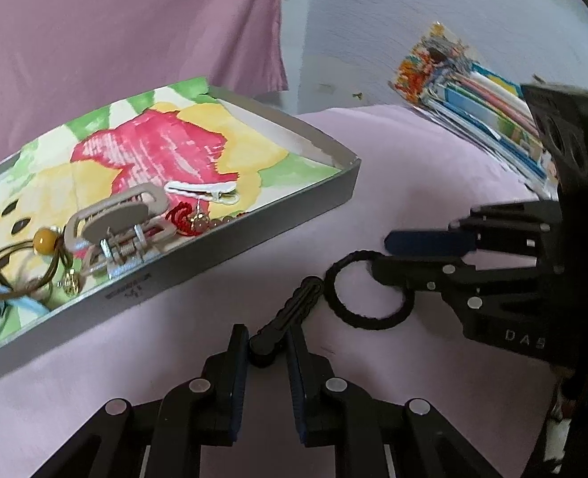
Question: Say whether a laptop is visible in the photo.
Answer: No, there isn't one.

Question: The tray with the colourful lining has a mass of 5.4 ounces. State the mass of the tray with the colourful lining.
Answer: 5.4 ounces

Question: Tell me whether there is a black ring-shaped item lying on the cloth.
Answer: Yes, a black ring-shaped item is lying on the cloth.

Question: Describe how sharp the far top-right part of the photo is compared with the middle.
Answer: The far top-right part looks blurrier than the middle of the photo.

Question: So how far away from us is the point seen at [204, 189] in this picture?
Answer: 18.2 centimetres

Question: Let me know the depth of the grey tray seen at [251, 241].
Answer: 15.2 centimetres

